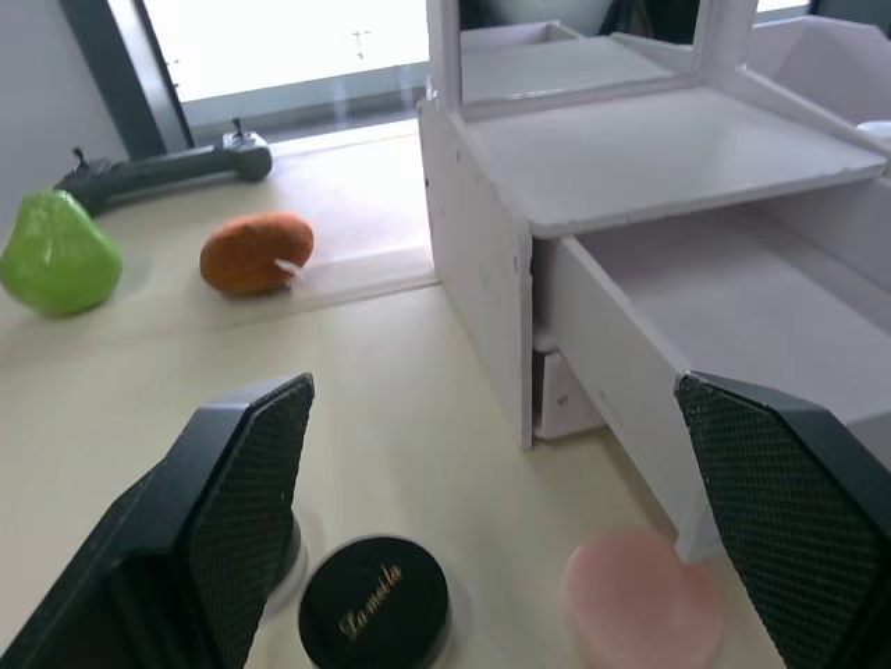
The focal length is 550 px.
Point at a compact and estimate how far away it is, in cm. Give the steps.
Position in the image: (376, 609)
Edge pixels: (301, 602), (448, 602)
Size in pixels = 448 − 301 = 147 px
Actual size ≈ 5.3 cm
Distance = focal length × actual size / size in pixels = 550 × 5.3 / 147 = 19.8 cm
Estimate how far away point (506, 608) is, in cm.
20.5
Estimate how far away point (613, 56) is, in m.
0.33
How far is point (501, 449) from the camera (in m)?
0.27
